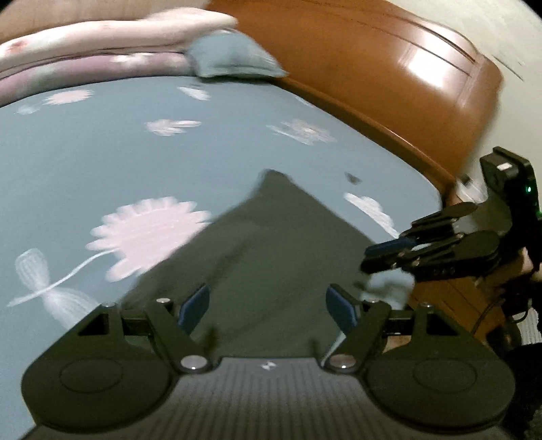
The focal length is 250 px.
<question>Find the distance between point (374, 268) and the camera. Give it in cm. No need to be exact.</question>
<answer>25 cm.</answer>
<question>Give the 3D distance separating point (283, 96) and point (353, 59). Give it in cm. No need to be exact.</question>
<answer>34 cm.</answer>
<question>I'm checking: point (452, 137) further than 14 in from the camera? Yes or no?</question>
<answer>Yes.</answer>
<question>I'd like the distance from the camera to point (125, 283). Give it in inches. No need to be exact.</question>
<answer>8 in.</answer>
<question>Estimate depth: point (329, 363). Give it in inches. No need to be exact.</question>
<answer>2 in.</answer>
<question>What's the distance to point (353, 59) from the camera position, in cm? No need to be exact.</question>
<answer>81 cm.</answer>
